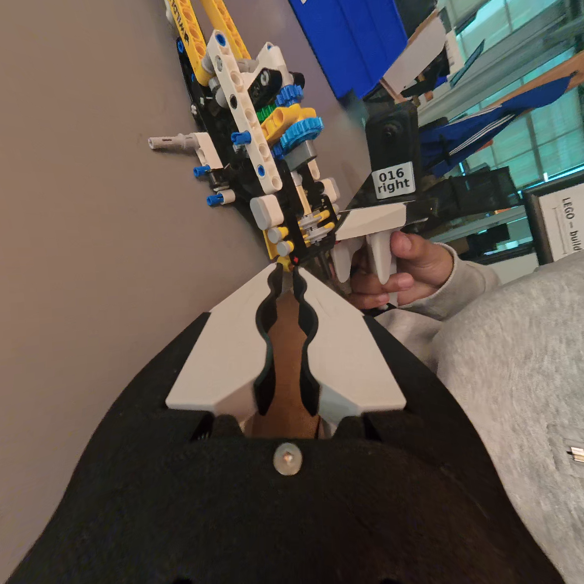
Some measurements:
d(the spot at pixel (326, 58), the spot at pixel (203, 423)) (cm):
46.6
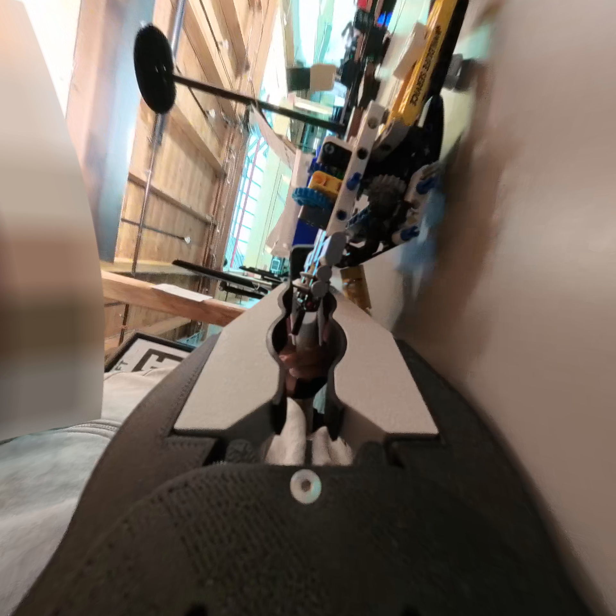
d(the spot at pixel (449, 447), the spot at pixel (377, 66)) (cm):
84.5
